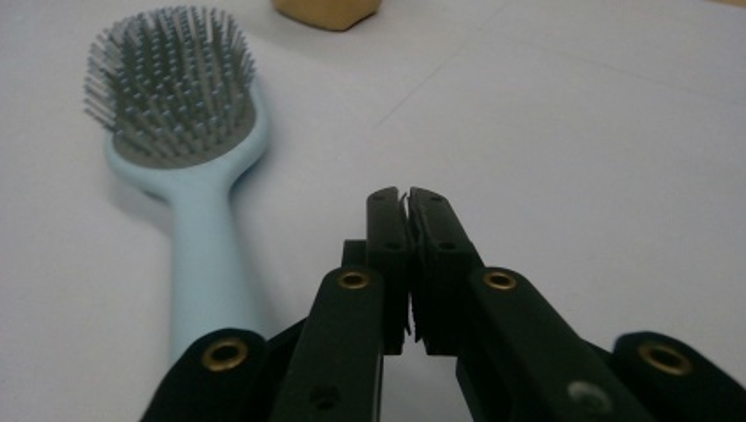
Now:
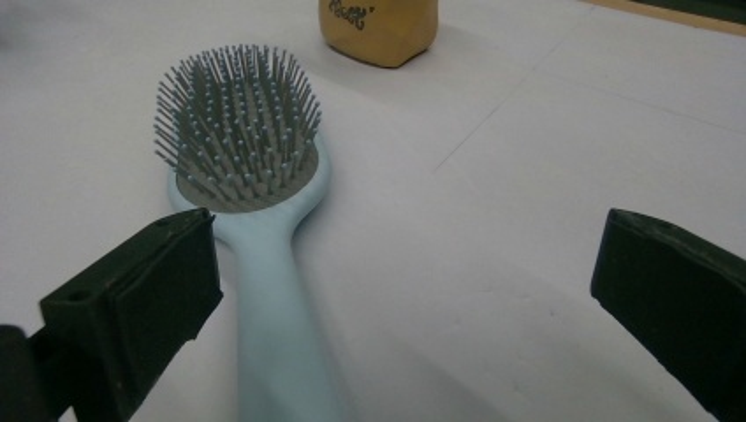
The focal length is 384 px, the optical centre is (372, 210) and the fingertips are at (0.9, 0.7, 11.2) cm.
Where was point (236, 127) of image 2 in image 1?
[167, 83]
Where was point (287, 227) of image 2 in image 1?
[224, 181]
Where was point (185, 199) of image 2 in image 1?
[122, 158]
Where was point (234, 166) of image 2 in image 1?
[169, 123]
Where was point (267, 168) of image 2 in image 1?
[199, 122]
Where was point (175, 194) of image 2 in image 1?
[111, 154]
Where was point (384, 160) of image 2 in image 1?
[327, 119]
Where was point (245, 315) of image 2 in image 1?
[177, 260]
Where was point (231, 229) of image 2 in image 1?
[166, 184]
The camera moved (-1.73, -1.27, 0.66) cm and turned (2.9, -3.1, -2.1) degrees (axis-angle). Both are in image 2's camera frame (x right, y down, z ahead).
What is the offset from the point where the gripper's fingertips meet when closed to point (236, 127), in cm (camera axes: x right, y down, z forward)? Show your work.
Match in image 1: (167, 83)
Lens distortion: small
With the camera's turn undone = (167, 83) rotated by (-2.9, 3.1, 2.1) degrees = (200, 101)
Parallax in x = 200 - 236 = -36 px
Pixels from centre = 200 - 372 = -172 px
Depth = (focal length · move right - pixels from centre · move ahead) / parallax = (384 · (-1.73) - (-172) · 0.66) / (-36) = (-664.32 - (-113.52)) / (-36) = -550.8 / (-36) = 15.3 cm
Right of the camera = (x - centre x) · depth / focal length = (236 - 372) · 15.3 / 384 = -5.4 cm
Down from the camera = (y - centre y) · depth / focal length = (127 - 210) · 15.3 / 384 = -3.3 cm
Offset = (right, down, depth) - fingertips = (-5.4, -3.3, 15.3) - (0.9, 0.7, 11.2) = (-6.3, -4.0, 4.1) cm
Would the fingertips close on that exact spot? no
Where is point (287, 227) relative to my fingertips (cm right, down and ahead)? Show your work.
Match in image 1: (224, 181)
Lens distortion: small
With the camera's turn undone = (224, 181) rotated by (-2.9, 3.1, 2.1) degrees = (249, 196)
Parallax in x = 249 - 287 = -38 px
Pixels from centre = 249 - 372 = -123 px
Depth = (focal length · move right - pixels from centre · move ahead) / parallax = (384 · (-1.73) - (-123) · 0.66) / (-38) = (-664.32 - (-81.18)) / (-38) = -583.14 / (-38) = 15.3 cm
Right of the camera = (x - centre x) · depth / focal length = (287 - 372) · 15.3 / 384 = -3.4 cm
Down from the camera = (y - centre y) · depth / focal length = (227 - 210) · 15.3 / 384 = 0.7 cm
Offset = (right, down, depth) - fingertips = (-3.4, 0.7, 15.3) - (0.9, 0.7, 11.2) = (-4.3, 0.0, 4.1) cm
Would the fingertips close on that exact spot? no
